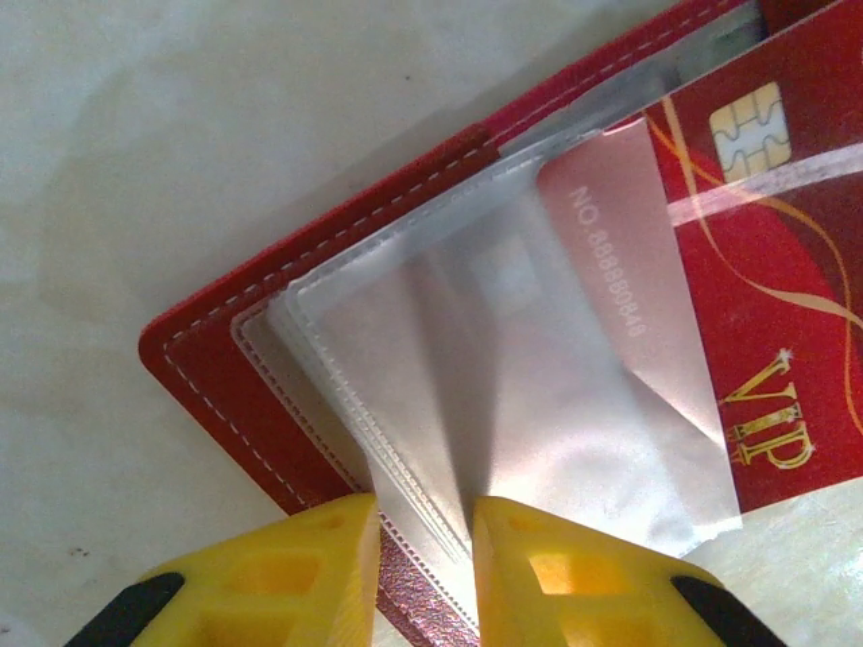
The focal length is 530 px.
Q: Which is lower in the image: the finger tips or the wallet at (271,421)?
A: The finger tips.
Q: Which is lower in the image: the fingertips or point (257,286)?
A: The fingertips.
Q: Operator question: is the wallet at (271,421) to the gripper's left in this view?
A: Yes.
